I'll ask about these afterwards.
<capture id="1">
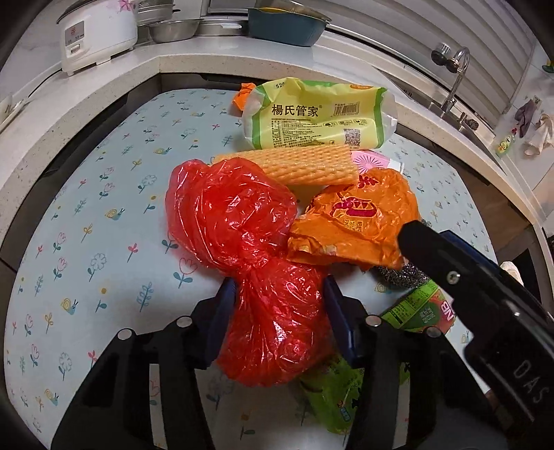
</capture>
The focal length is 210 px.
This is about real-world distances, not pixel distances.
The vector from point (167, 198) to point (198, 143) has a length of 0.13 m.
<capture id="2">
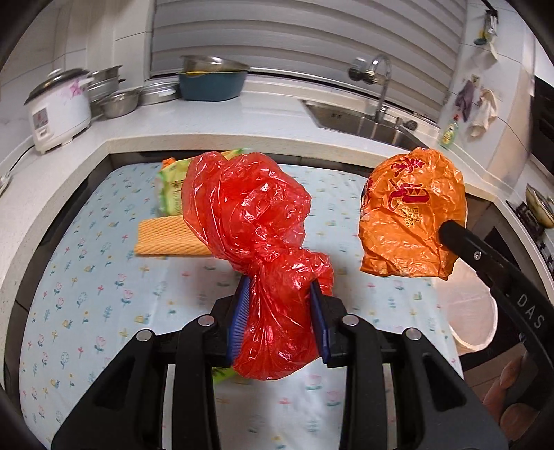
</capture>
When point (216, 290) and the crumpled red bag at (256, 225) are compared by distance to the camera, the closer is the crumpled red bag at (256, 225).
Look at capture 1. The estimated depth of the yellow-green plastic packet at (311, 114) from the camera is 0.20 m.
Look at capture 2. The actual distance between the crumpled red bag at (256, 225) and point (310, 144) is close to 0.39 m.
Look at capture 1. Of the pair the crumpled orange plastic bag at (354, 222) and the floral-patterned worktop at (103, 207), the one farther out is the floral-patterned worktop.
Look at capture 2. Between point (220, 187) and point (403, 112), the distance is 1.23 m.
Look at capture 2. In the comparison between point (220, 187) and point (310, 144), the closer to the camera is point (220, 187).
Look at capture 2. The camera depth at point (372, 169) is 0.51 m.
